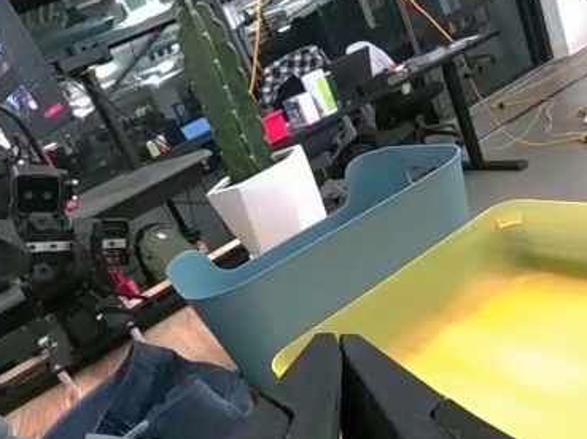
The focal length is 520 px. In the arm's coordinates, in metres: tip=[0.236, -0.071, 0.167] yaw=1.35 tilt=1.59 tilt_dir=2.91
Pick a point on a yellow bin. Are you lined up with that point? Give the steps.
Yellow bin: pixel (560, 312)
Spot straight below the gripper: below the picture
Gap right in the picture ≈ 0.127 m
Gap up in the picture ≈ 0.258 m
Picture right, in the arm's axes = (cos(yaw), sin(yaw)) = (cos(1.35), sin(1.35)) = (0.219, 0.976)
Picture up, in the arm's axes = (-sin(yaw), cos(yaw)) = (-0.976, 0.219)
Move = gap right × picture right + gap up × picture up = 0.127 × (0.219, 0.976) + 0.258 × (-0.976, 0.219) = (-0.224, 0.180) m
Target = tip + move = (0.236, -0.071) + (-0.224, 0.180) = (0.012, 0.109) m
Distance to move = √((-0.224)² + 0.180²) = 0.287 m
Lined up (within 0.02 m)? 0.287 ≥ 0.02, so no
